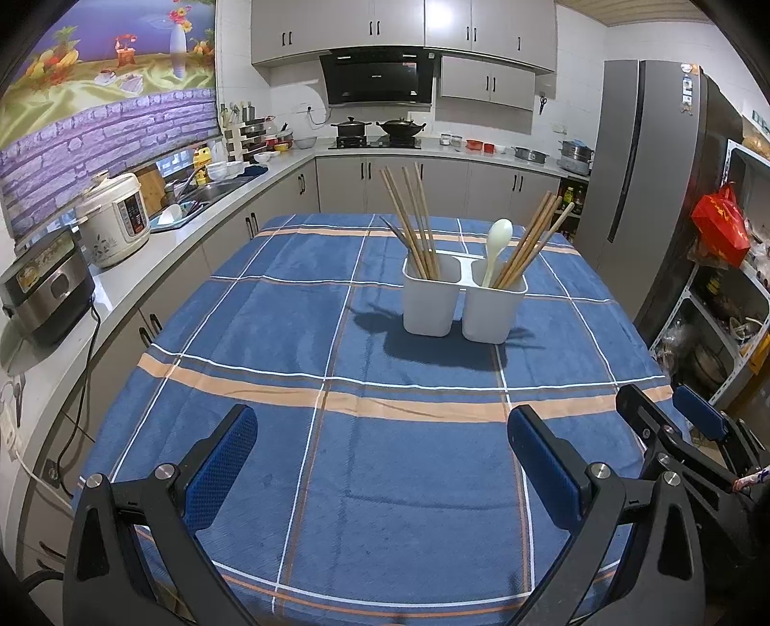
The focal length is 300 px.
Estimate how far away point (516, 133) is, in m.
2.091
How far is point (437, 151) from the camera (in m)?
1.944
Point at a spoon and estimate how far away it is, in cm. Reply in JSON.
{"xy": [501, 231], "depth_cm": 35.5}
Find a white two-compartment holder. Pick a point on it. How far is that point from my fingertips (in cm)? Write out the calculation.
Where the fingertips would meet: at (383, 398), depth ≈ 13.1 cm
White two-compartment holder: at (429, 301), depth ≈ 35.3 cm
Forward = object depth − fingertip depth = 35.3 − 13.1 = 22.2 cm
Right of the fingertips ≈ 5.5 cm
Down from the fingertips ≈ -5.9 cm
Straight-line distance = √(forward² + right² + down²) = √(22.2² + 5.5² + (-5.9)²) = 23.6 cm
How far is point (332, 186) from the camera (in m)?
2.106
